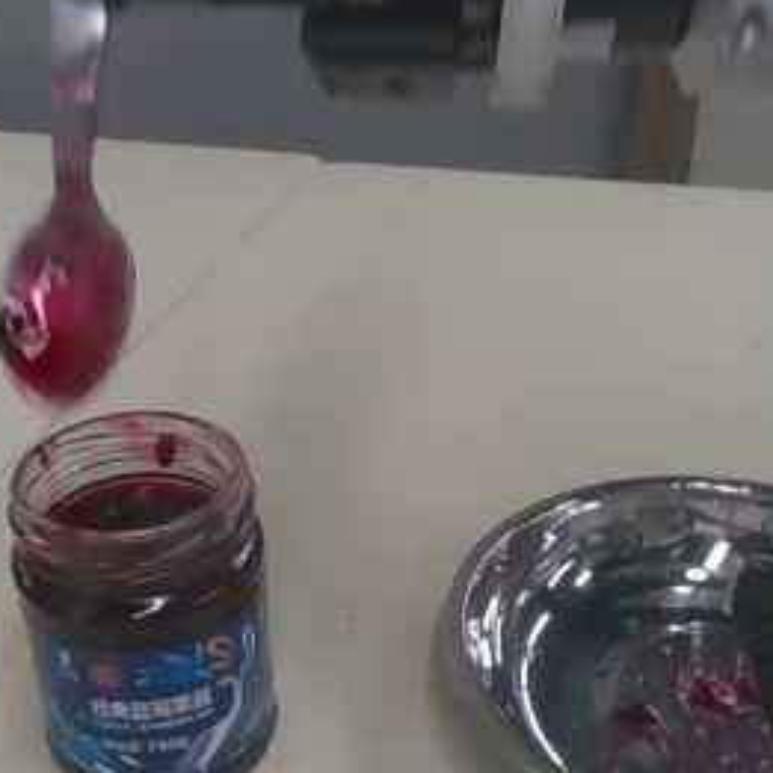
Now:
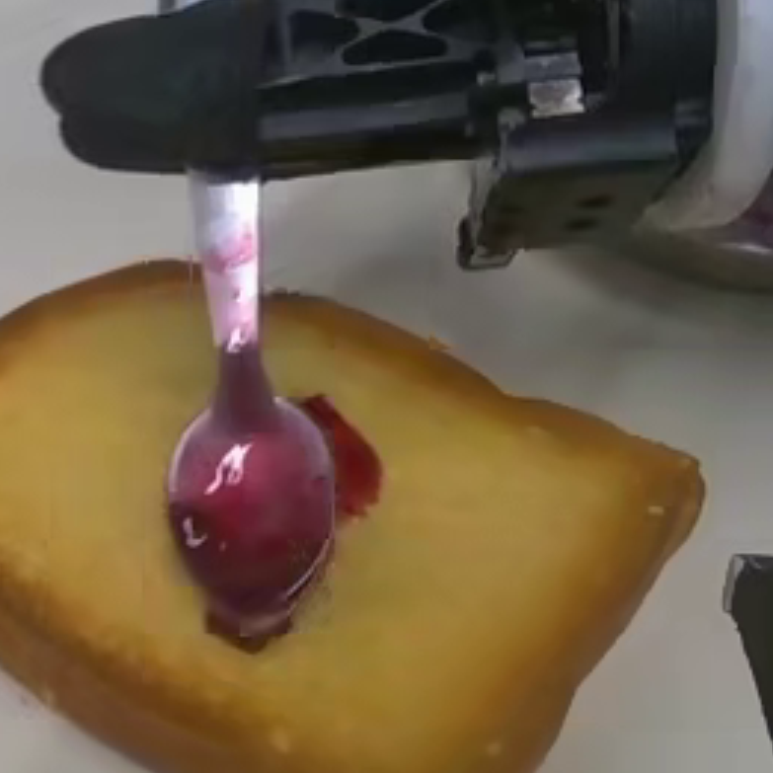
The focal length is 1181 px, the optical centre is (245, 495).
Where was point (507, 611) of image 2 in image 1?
out of view
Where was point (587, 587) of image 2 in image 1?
out of view
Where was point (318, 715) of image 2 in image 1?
out of view
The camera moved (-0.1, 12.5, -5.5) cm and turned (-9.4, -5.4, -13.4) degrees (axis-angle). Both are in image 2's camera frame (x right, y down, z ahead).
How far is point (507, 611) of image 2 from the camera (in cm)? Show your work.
Match in image 1: out of view, so can't triangulate
Estimated depth ≈ 19.6 cm
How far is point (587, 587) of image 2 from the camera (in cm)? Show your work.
Match in image 1: out of view, so can't triangulate
Estimated depth ≈ 20.3 cm
